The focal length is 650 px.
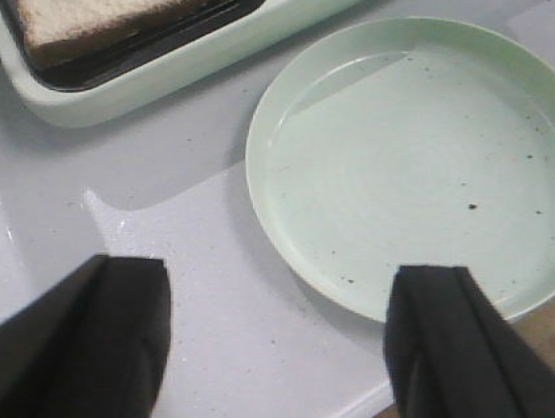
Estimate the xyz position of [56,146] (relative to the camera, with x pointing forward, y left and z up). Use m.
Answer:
(0.376, 0.128, 0.036)

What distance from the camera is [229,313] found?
1.079 feet

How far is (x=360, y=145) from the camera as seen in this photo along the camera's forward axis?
0.360 metres

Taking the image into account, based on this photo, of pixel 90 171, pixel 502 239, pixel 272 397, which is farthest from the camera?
pixel 90 171

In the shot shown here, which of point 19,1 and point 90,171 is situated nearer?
point 19,1

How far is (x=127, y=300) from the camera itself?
10.2cm

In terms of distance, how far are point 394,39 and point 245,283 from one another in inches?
6.64

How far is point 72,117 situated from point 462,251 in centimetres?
21.0

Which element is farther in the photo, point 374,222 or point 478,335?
point 374,222

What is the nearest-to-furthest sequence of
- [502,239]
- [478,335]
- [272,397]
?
[478,335] → [272,397] → [502,239]

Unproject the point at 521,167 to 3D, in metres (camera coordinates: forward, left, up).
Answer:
(0.349, -0.131, 0.022)

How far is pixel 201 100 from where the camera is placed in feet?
1.258

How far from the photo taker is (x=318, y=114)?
36.9 centimetres

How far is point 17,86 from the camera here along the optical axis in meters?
0.323

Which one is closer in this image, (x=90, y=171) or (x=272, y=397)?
(x=272, y=397)

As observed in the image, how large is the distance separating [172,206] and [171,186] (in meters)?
0.012

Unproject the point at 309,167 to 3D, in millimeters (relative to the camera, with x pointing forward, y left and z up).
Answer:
(355, -17, 23)

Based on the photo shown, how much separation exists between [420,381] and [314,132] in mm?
278

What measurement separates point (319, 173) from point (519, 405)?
0.277 meters

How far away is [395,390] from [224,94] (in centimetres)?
29.5

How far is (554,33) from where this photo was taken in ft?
1.280

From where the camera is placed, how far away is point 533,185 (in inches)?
13.54

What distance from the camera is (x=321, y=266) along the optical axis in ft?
1.084
